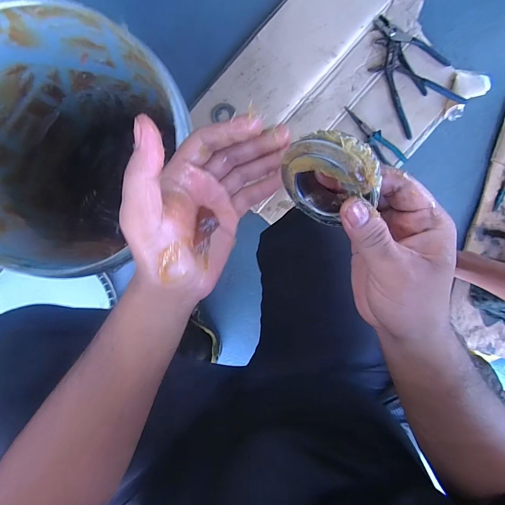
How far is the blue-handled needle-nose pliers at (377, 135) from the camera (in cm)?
71.2
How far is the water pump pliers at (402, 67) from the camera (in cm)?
71.2
